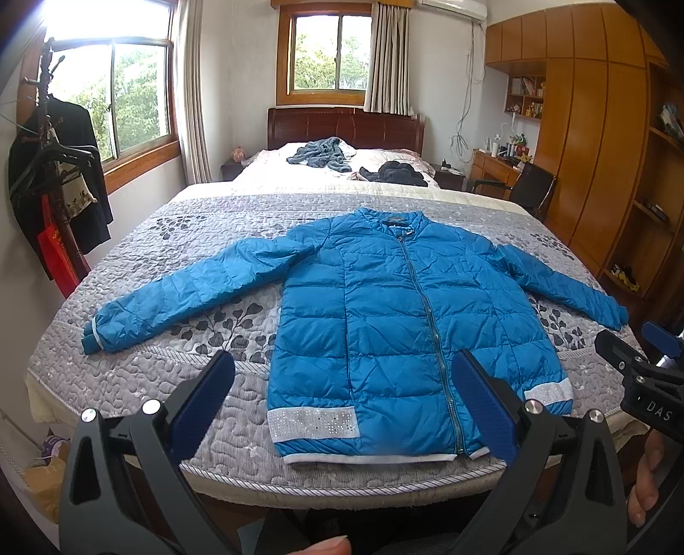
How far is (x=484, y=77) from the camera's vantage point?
6.982 feet

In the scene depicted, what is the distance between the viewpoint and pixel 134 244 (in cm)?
55.3

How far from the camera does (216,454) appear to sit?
8.78 inches

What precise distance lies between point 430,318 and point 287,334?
0.22 m

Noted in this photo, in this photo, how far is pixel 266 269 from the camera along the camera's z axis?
17.93 inches

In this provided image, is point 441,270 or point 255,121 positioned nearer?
point 441,270

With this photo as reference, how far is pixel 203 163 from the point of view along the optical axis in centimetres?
193.3

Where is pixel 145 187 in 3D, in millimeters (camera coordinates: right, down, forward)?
(-1415, -660, 1396)

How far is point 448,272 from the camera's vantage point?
491 mm

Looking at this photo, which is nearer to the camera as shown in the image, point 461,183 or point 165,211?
point 165,211

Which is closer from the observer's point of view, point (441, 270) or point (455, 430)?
point (455, 430)

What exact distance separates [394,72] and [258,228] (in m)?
2.75

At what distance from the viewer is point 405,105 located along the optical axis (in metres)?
2.42

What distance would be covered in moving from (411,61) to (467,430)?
3315 mm

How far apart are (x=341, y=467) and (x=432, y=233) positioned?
1.788 feet

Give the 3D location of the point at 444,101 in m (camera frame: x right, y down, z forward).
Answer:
(1.208, -2.113, 2.415)

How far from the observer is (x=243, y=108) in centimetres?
249.8

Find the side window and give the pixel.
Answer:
(109,92)
